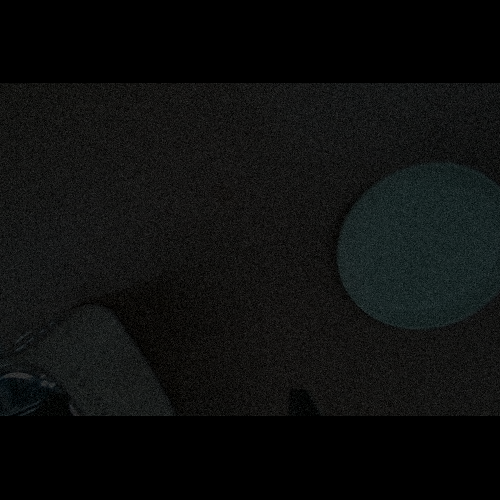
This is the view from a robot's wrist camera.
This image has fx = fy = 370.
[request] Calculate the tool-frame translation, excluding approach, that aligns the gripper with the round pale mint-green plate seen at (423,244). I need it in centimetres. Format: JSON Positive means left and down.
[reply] {"left_cm": -27, "down_cm": -6}
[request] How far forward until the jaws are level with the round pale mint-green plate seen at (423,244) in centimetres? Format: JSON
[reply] {"answer_cm": 29}
